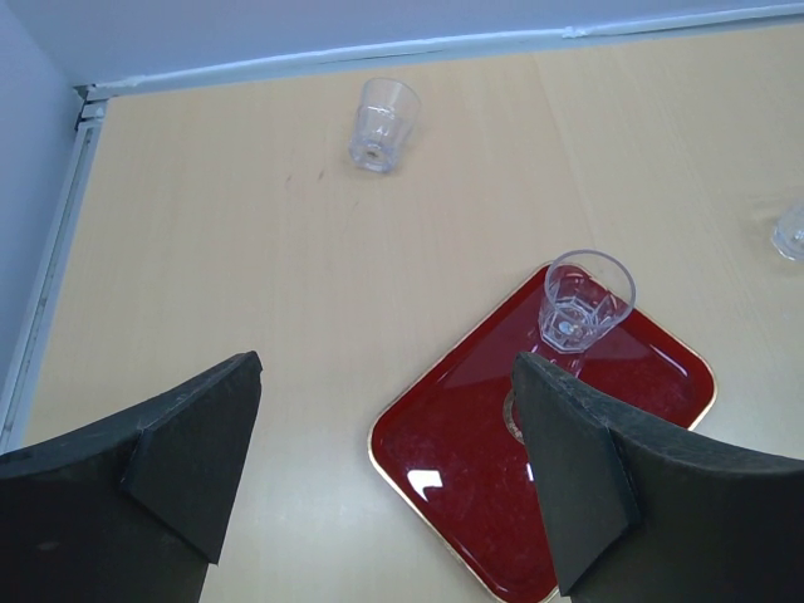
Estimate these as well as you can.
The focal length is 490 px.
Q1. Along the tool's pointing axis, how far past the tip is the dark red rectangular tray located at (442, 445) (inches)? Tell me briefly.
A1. About 3 inches along the axis.

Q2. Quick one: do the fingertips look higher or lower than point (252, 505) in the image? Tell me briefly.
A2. The fingertips are higher in the image.

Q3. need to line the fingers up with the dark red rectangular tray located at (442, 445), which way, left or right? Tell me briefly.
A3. right

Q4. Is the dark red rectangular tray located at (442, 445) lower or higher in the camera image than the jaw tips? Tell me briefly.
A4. The dark red rectangular tray located at (442, 445) is lower in the camera image.

